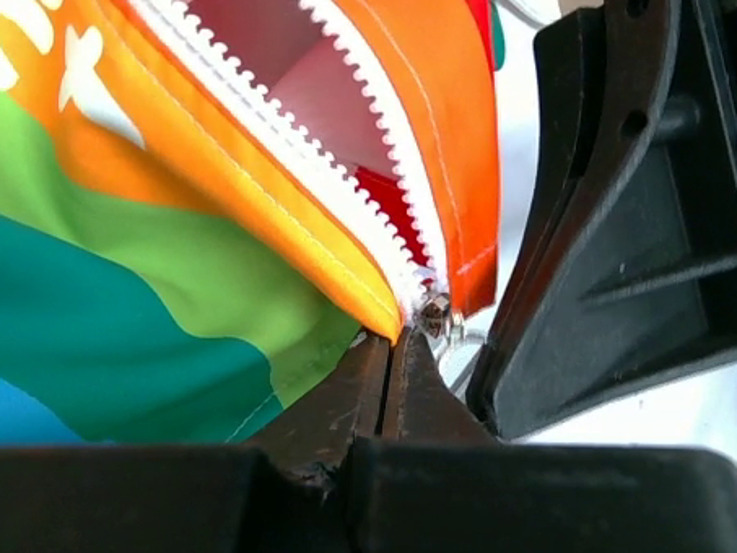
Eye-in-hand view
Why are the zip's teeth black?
They're white, not black.
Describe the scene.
A close-up shows dark gripper jaws at a colourful fabric item with bands of orange, green, teal and blue. Its white-toothed zip is open, showing a dark red interior. Another black, ribbed part stands on the right against a pale background.
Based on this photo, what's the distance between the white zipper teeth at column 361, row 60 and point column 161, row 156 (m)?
0.047 meters
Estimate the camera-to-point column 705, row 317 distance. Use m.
0.164 meters
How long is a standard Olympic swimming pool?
An Olympic swimming pool is 50 metres long.
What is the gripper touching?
The fabric near the zip's end
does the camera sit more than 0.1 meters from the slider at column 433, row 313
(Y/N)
Y
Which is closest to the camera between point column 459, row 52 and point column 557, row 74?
point column 459, row 52
